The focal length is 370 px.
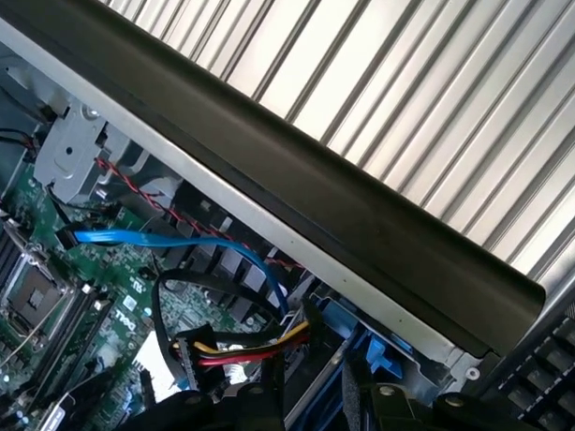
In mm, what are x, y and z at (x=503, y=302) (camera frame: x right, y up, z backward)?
(84, -34, -142)

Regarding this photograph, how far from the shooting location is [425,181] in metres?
0.31

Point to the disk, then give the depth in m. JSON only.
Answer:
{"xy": [324, 375], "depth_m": 0.180}

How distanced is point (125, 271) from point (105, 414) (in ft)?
0.50

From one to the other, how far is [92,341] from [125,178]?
266mm

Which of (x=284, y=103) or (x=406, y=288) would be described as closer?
(x=406, y=288)

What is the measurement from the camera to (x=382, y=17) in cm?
32.1

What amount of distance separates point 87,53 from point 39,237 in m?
0.28

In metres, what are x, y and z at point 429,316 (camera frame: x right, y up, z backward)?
(0.058, -0.041, -0.149)

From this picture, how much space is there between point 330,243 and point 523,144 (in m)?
0.23

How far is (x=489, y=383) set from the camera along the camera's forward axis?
0.28 metres

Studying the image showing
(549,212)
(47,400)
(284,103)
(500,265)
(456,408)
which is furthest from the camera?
(47,400)

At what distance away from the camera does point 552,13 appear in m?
0.29

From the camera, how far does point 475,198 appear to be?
0.30m

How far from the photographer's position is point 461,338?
146 mm

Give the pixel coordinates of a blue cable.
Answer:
(173, 240)

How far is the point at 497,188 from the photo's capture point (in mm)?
297

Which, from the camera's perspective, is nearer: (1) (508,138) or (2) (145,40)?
(2) (145,40)

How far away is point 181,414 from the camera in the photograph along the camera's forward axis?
0.275 ft
